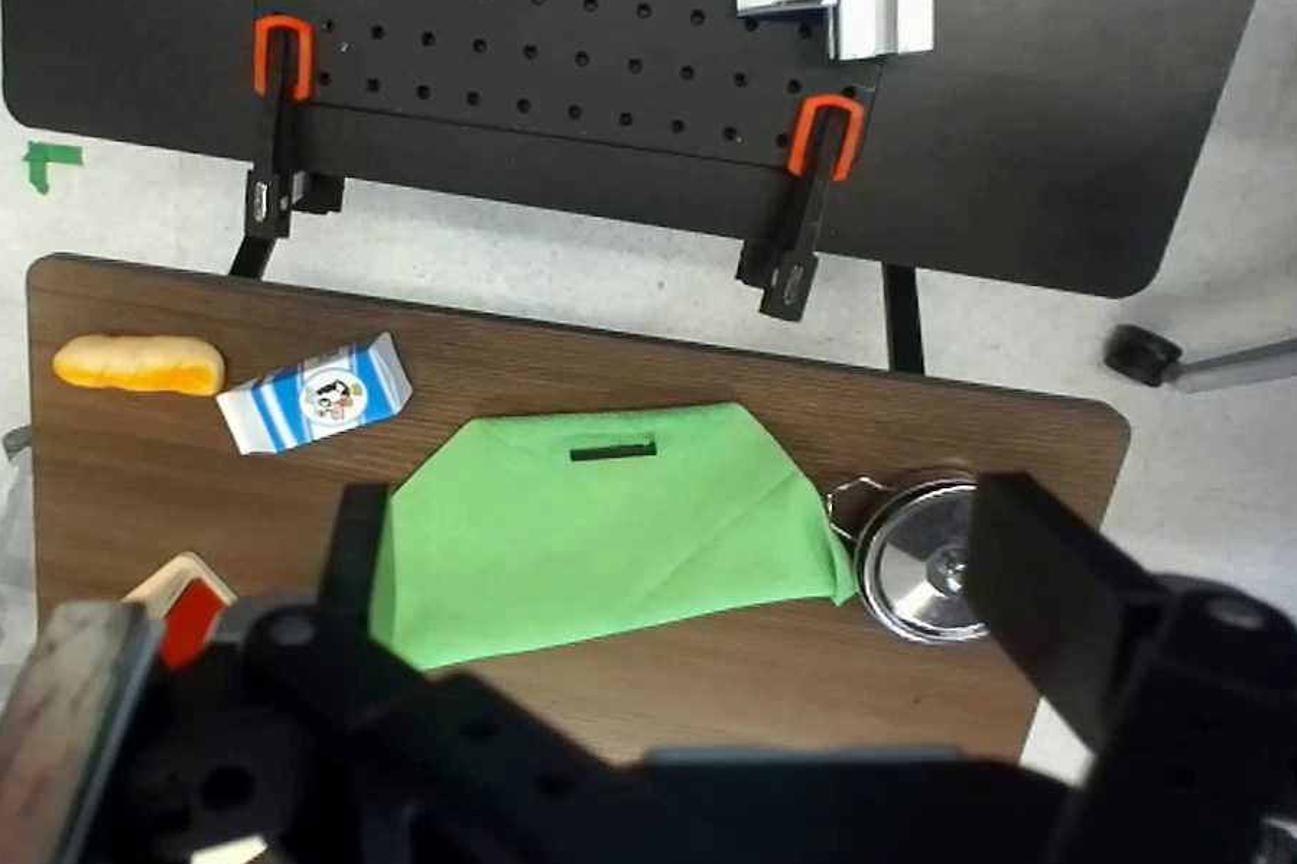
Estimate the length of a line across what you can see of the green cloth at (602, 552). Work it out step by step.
Real span: about 13.8 cm
Edges: (580, 414), (615, 633)
Span in the image = sqrt((615 - 580)^2 + (633 - 414)^2) = 222 px
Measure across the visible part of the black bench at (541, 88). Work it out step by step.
Real span: about 60.9 cm
Edges: (5, 88), (1221, 88)
Span in the image = 1221 - 5 = 1216 px
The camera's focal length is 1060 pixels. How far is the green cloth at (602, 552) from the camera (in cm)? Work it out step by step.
Distance from the camera = focal length * real span / span in the image = 1060 * 13.8 / 222 = 65.9 cm
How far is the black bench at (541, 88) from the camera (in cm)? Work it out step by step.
Distance from the camera = focal length * real span / span in the image = 1060 * 60.9 / 1216 = 53.1 cm
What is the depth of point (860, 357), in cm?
123.5
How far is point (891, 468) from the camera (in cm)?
58.9
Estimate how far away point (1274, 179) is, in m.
1.124
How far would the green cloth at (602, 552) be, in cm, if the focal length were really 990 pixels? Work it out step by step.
Distance from the camera = focal length * real span / span in the image = 990 * 13.8 / 222 = 61.5 cm
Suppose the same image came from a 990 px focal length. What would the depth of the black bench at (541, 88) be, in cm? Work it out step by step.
Distance from the camera = focal length * real span / span in the image = 990 * 60.9 / 1216 = 49.6 cm
